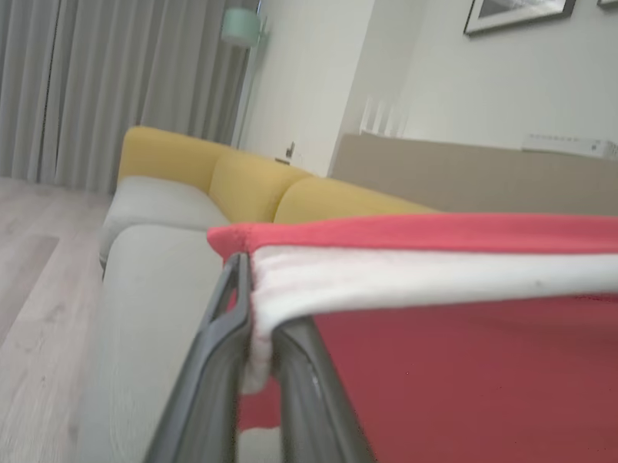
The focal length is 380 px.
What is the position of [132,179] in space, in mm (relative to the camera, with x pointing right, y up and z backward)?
(-1103, 331, -2229)

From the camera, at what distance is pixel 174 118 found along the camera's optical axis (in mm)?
3251

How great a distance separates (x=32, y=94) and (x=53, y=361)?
271.3cm

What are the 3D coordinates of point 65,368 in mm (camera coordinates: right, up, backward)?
(-694, -394, -974)

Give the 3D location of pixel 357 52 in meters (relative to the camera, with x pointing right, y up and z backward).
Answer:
(0.220, 0.821, -1.765)

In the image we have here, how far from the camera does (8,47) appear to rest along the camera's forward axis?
8.349 feet

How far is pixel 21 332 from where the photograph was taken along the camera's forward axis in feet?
3.44

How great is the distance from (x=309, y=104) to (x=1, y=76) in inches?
97.73

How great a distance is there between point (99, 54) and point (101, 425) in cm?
325.8

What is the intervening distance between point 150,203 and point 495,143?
57.59 inches

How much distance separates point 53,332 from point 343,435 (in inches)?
53.81

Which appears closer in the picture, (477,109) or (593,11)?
(593,11)

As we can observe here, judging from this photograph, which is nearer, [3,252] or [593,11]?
[593,11]

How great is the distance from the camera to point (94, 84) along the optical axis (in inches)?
113.83

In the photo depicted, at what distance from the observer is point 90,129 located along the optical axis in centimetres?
296.6

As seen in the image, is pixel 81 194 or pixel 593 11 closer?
pixel 593 11

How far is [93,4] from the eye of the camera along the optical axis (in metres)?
2.74

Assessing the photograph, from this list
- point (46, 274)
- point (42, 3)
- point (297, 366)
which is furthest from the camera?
point (42, 3)

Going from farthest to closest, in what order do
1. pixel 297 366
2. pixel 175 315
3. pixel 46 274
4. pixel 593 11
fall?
pixel 46 274 → pixel 593 11 → pixel 175 315 → pixel 297 366

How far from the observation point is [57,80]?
2.76m

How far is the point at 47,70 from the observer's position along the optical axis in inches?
106.68

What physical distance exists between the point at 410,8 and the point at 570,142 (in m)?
1.18

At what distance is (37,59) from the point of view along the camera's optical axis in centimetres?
265.9
